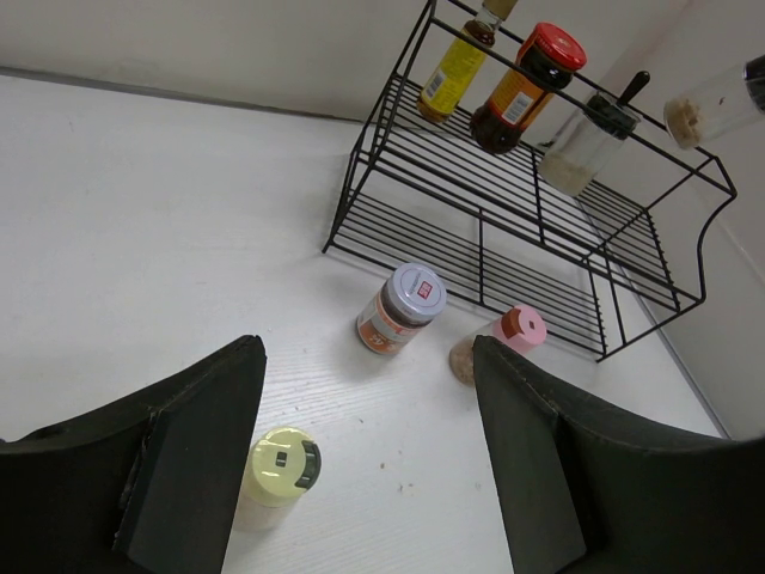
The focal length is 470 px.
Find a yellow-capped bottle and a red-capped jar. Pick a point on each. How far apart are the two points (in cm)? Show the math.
Yellow-capped bottle: pixel (442, 92), depth: about 51.4 cm
Red-capped jar: pixel (551, 54), depth: about 46.7 cm
Gap in the image plane: about 10.6 cm
Depth gap = 51.4 - 46.7 = 4.7 cm
Total distance = sqrt(gap in the image plane^2 + depth gap^2) = sqrt(10.6^2 + 4.7^2) = 11.6 cm
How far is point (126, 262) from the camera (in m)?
0.438
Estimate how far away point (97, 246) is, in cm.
43.4
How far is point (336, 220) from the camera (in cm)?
56.3
